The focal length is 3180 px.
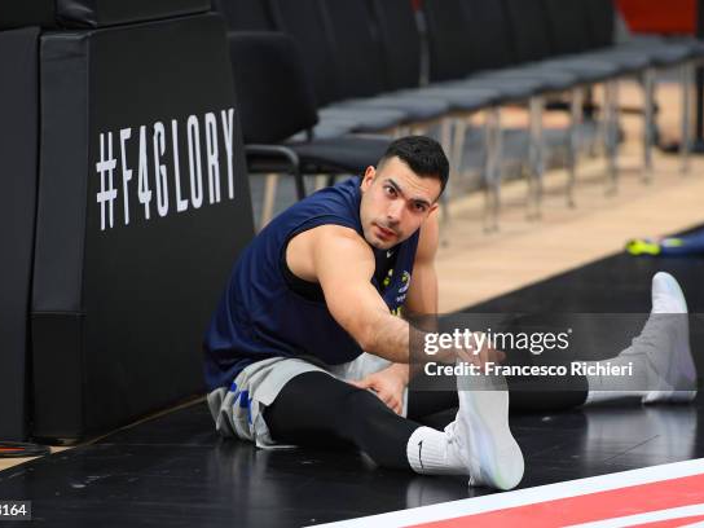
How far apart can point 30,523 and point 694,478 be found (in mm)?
1555

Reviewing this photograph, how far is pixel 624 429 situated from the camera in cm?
833

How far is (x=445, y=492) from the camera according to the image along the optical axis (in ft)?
23.6

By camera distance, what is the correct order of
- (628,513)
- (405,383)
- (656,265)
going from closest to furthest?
1. (628,513)
2. (405,383)
3. (656,265)

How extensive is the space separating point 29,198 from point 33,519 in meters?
1.52

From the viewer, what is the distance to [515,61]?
59.2ft

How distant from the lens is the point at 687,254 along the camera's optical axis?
13.6 meters

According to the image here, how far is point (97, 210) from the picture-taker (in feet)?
27.6

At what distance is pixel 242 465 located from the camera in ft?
25.6

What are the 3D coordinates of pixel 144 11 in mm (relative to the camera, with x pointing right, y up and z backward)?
(-581, 707, -8882)

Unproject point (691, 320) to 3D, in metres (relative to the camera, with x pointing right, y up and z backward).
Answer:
(0.88, -0.15, -8.28)

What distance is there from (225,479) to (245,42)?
5.08 metres

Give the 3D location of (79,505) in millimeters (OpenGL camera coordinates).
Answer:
(-617, -546, -7193)

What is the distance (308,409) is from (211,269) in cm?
175

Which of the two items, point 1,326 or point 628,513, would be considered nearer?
point 628,513

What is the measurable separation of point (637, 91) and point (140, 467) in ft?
66.1

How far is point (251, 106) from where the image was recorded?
1244cm

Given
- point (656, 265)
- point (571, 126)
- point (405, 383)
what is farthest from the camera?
point (571, 126)

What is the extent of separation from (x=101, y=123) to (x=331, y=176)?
4.63 m

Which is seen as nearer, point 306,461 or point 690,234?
point 306,461

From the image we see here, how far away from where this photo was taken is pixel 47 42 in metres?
8.32

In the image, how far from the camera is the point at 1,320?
8.39 metres

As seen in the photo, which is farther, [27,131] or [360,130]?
[360,130]
